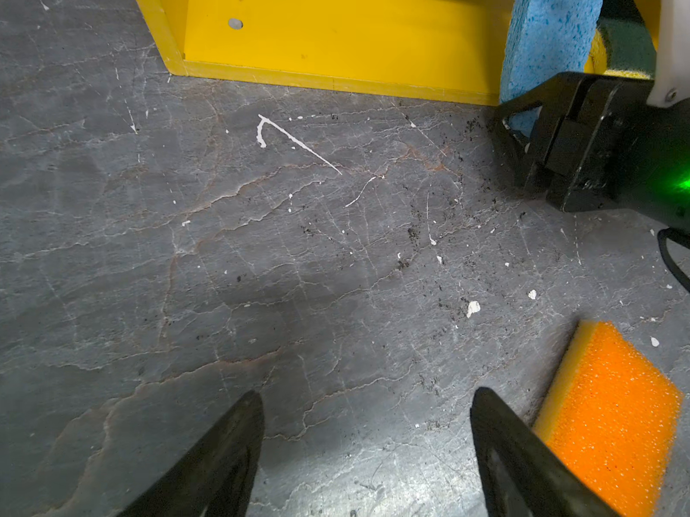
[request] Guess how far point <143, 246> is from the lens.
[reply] 17.4 centimeters
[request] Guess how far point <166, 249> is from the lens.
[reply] 17.5 centimeters
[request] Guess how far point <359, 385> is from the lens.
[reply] 17.1 centimeters
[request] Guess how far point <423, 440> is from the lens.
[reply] 16.9 centimeters
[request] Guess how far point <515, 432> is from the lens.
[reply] 7.1 centimeters
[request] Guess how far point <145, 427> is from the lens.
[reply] 15.3 centimeters
